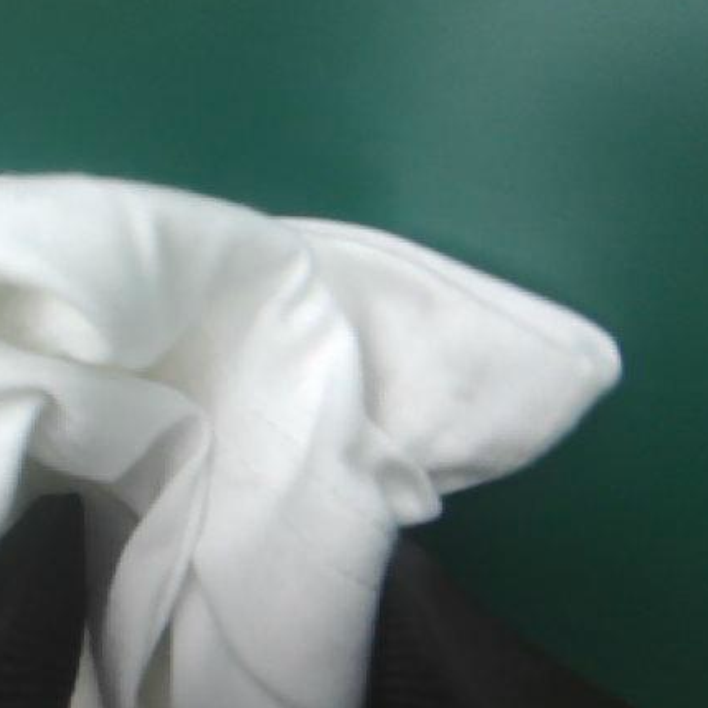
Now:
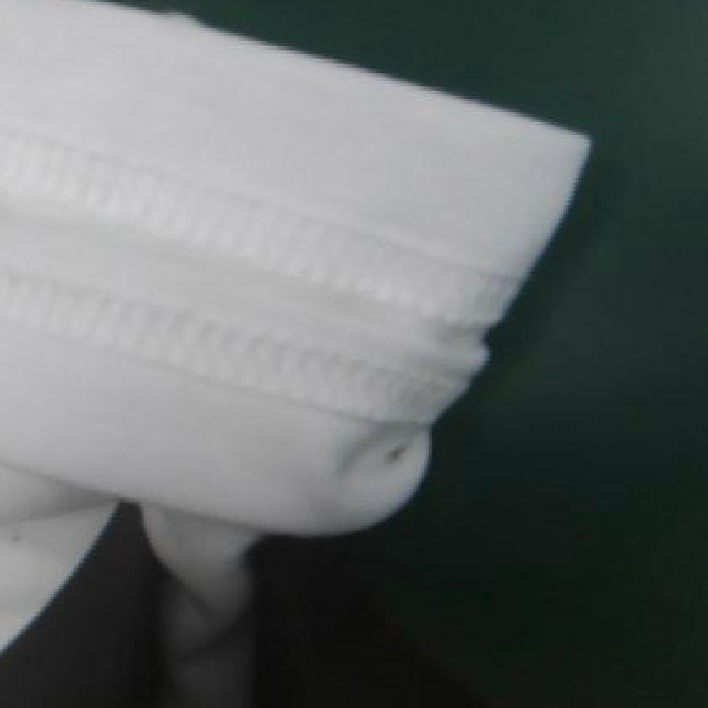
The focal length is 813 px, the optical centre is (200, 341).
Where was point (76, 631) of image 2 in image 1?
on the gripper
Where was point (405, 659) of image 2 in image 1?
on the gripper
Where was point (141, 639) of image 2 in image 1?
on the gripper
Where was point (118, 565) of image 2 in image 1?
on the gripper
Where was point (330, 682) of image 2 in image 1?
on the gripper
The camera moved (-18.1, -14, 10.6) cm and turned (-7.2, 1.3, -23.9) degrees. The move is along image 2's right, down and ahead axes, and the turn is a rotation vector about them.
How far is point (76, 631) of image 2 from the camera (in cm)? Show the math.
Match in image 1: it moves with the camera, so can't triangulate
Depth by eye ≈ 8.2 cm
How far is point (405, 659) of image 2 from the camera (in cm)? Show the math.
Match in image 1: it moves with the camera, so can't triangulate
Depth by eye ≈ 7.8 cm
